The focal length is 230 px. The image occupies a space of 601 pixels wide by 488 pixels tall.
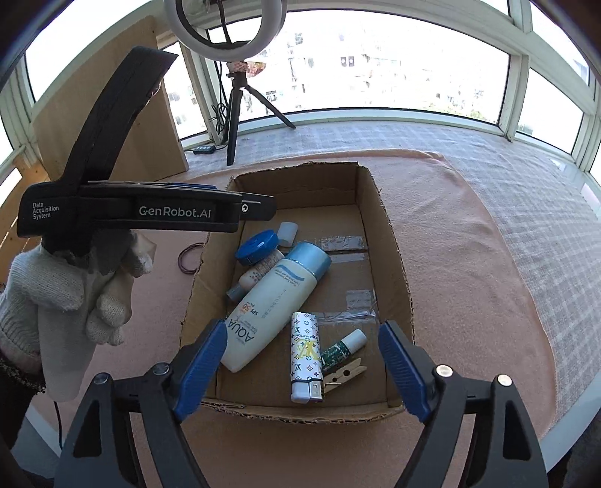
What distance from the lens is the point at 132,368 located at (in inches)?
7.83

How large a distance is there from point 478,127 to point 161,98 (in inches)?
32.53

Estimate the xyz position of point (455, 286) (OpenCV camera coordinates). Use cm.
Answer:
(17.0, 2.9, 21.5)

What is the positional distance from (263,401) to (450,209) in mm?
334

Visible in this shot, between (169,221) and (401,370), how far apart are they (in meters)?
0.115

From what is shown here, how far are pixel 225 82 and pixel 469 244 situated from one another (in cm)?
57.6

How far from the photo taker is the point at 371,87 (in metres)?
0.448

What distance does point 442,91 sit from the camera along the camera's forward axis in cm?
42.2

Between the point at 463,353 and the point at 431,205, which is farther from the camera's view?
the point at 431,205

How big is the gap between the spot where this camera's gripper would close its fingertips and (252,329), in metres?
0.072

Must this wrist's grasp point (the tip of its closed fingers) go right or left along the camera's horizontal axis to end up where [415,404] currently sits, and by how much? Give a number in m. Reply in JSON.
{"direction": "right", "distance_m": 0.039}

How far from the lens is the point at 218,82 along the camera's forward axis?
0.389m

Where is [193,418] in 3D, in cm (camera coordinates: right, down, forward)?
(-10.5, 15.2, 16.7)

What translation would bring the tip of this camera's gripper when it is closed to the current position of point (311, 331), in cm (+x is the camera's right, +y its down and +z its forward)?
(0.7, 2.0, 5.0)

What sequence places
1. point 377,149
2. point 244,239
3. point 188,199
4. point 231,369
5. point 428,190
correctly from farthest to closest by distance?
point 377,149 > point 428,190 > point 244,239 > point 231,369 > point 188,199

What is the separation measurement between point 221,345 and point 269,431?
123mm

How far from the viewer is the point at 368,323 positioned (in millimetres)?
202

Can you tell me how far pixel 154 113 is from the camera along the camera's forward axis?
33.7 centimetres

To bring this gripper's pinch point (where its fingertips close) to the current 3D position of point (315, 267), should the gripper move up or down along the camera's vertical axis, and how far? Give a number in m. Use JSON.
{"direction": "up", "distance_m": 0.030}

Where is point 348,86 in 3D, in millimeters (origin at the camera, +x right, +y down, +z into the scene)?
(117, -434, 451)

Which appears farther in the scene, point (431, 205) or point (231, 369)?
point (431, 205)

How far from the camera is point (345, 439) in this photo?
148 mm

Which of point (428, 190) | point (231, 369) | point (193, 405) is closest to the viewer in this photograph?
point (193, 405)

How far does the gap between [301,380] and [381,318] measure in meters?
0.095

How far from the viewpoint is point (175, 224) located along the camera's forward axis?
3.54 inches

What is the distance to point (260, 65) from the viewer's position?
1.063 feet

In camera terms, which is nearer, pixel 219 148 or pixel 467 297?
pixel 467 297
